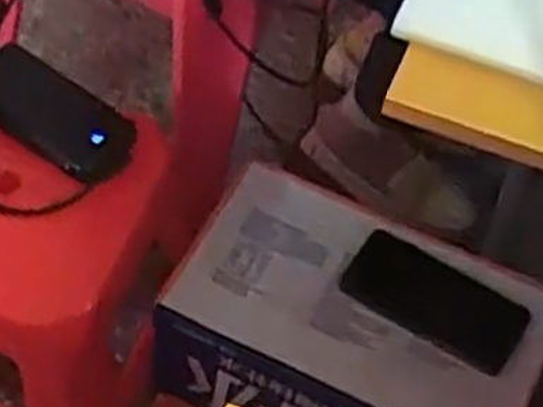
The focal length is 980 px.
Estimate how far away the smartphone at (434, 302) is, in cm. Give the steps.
Opposite edges: (353, 255), (516, 348)
Real span across the line of sight ≈ 17.1 cm
Span in pixels = √((516 - 353)² + (348 - 255)²) = 188 px
Distance from the camera = focal length · real span / span in pixels = 980 · 17.1 / 188 = 89.1 cm
